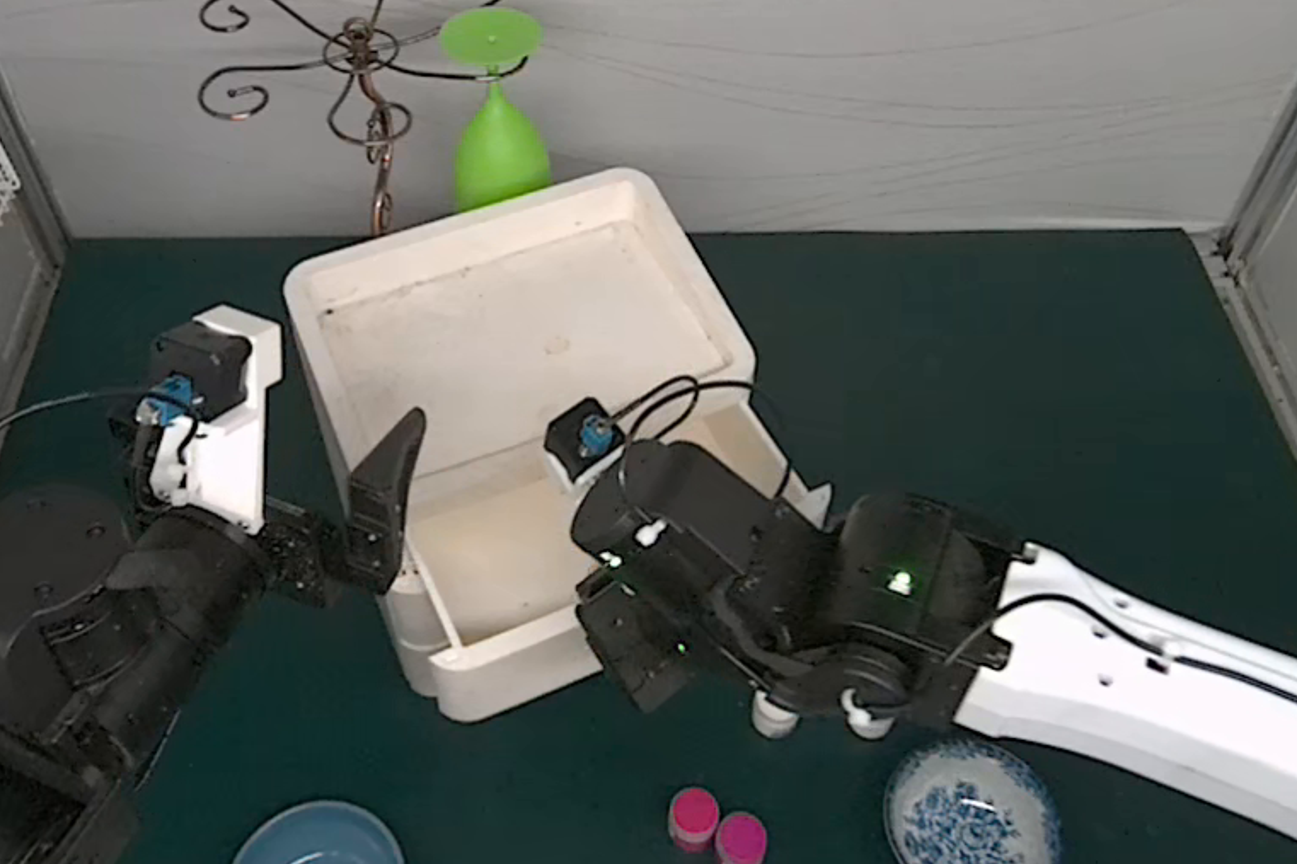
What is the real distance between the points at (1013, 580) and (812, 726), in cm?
47.6
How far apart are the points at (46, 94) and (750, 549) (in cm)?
88.2
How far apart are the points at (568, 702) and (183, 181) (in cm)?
69.3
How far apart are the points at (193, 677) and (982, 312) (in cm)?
87.4
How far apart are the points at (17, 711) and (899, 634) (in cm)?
31.6
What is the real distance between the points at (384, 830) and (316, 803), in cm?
5.5
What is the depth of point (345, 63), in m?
0.920
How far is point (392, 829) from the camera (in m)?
0.830
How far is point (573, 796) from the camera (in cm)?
85.1
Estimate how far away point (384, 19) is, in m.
0.959
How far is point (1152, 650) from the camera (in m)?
0.454
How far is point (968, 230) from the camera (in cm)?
123.7
